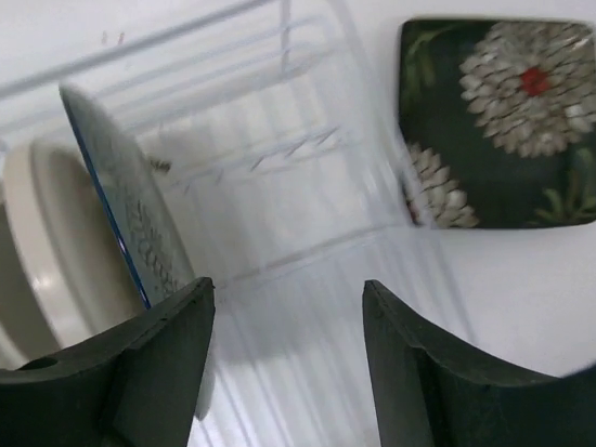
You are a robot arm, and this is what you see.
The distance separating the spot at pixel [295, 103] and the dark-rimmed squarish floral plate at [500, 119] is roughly twenty centimetres.
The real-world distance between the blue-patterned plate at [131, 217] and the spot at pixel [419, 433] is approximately fifteen centimetres.
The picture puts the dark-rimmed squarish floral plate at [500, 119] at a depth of forty centimetres.
